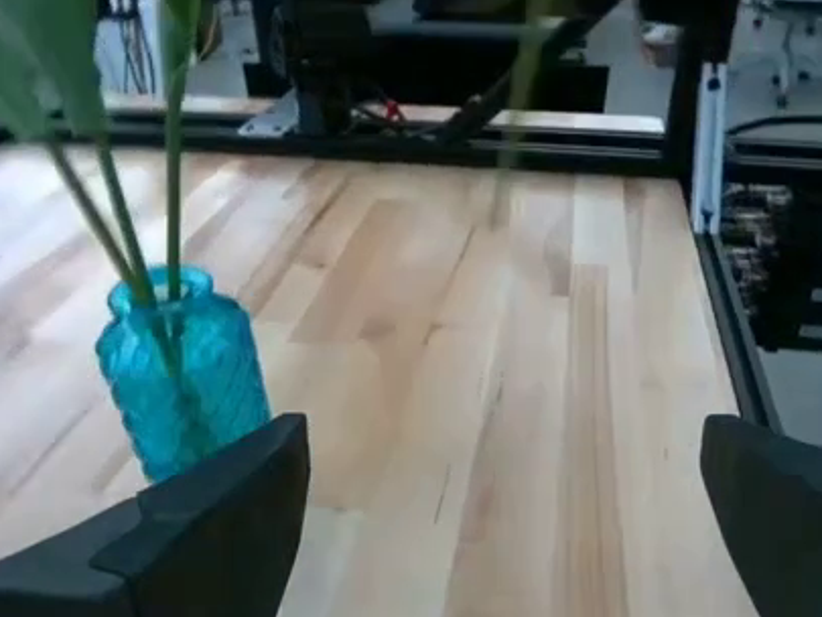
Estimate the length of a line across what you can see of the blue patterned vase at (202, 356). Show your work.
Real span ≈ 5.2 cm
Edges: (112, 393), (252, 337)
Span in pixels = √((252 − 112)² + (393 − 337)²) = 151 px
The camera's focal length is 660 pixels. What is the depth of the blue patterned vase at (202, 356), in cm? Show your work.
Depth = focal length × real span / span in pixels = 660 × 5.2 / 151 = 22.7 cm
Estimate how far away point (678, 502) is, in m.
0.32
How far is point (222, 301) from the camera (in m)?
0.24
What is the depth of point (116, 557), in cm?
6.1
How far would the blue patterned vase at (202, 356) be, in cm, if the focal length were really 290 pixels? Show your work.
Depth = focal length × real span / span in pixels = 290 × 5.2 / 151 = 10.0 cm
